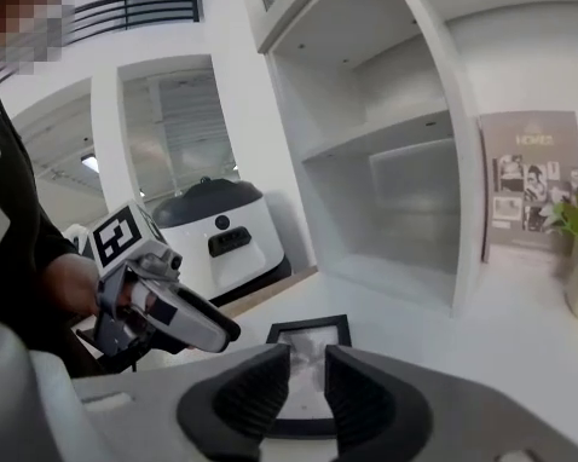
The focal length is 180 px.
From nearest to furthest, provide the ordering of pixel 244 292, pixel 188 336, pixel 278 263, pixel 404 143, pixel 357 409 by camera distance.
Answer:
pixel 357 409 → pixel 188 336 → pixel 404 143 → pixel 244 292 → pixel 278 263

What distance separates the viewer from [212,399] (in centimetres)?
4.0

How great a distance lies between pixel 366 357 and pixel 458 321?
0.20m

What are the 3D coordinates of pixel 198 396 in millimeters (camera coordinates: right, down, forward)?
(-30, 50, 41)

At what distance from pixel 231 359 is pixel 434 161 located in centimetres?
48.4

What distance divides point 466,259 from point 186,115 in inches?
137.22

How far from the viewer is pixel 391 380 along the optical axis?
0.05 m

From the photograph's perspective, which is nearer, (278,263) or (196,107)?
(278,263)

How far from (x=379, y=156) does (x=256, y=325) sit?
1.597 feet

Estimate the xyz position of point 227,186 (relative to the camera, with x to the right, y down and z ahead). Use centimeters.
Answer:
(-23.6, -17.3, 70.0)

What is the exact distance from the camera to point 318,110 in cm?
36.3

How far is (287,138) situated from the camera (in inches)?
13.89

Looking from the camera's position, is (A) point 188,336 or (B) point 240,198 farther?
(B) point 240,198

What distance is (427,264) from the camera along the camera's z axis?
0.28 metres

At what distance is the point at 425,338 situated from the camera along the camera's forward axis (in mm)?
159

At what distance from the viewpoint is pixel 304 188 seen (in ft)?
1.20

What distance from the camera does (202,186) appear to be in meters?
0.65

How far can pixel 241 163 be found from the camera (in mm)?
1334

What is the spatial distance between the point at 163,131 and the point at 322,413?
353.7 cm

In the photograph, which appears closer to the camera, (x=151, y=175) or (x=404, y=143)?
(x=404, y=143)

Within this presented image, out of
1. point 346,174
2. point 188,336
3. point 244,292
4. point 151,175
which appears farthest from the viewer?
point 151,175

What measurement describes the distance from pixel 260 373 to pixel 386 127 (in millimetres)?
259

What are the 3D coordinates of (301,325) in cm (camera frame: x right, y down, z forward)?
(1.6, 13.4, 23.6)
